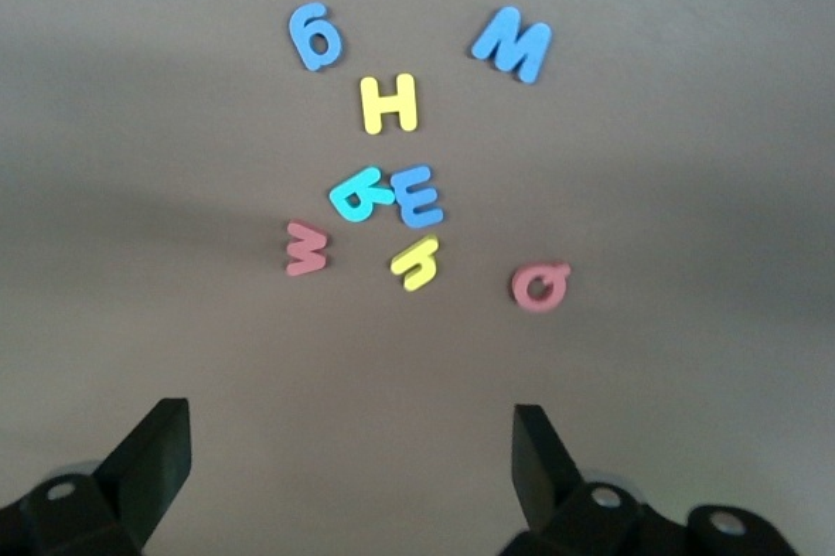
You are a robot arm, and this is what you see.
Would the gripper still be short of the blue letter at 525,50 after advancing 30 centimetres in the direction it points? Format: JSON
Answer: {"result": false}
